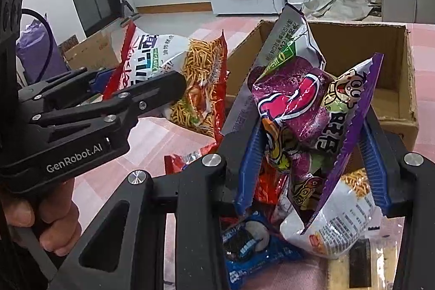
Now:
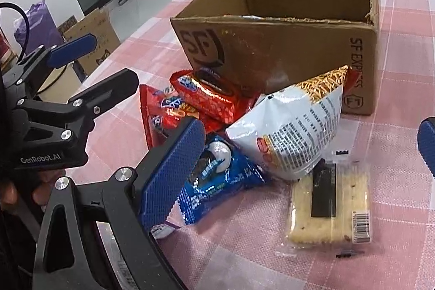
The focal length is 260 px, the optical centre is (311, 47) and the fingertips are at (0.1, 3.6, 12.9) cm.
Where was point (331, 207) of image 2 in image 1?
[367, 279]
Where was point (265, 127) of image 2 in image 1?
[314, 223]
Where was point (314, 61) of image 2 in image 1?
[353, 150]
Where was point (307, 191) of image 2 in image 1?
[345, 266]
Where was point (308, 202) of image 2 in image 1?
[346, 275]
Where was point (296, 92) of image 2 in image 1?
[342, 188]
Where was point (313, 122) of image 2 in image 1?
[359, 216]
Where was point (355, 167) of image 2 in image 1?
[386, 241]
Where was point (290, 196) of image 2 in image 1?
[327, 269]
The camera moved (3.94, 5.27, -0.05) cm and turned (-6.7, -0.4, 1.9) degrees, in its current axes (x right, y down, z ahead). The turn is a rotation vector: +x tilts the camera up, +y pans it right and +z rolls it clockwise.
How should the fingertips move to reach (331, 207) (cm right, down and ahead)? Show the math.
In image 1: (367, 279)
Lens distortion: too large to triangulate
Depth by eye ~ 17.4 cm
Right of the camera ~ 1.6 cm
Down from the camera ~ 12.4 cm
From the fingertips = (right, down, depth) - fingertips = (1.6, 12.4, 17.4) - (0.1, 3.6, 12.9) = (1.5, 8.8, 4.5) cm
Between the fingers? no
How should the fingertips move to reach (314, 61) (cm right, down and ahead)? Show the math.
In image 1: (353, 150)
Lens distortion: too large to triangulate
Depth by eye ~ 23.2 cm
Right of the camera = (x - centre x) * depth / focal length = (314 - 311) * 23.2 / 260 = 0.3 cm
Down from the camera = (y - centre y) * depth / focal length = (61 - 47) * 23.2 / 260 = 1.2 cm
From the fingertips = (right, down, depth) - fingertips = (0.3, 1.2, 23.2) - (0.1, 3.6, 12.9) = (0.2, -2.4, 10.3) cm
Between the fingers? no
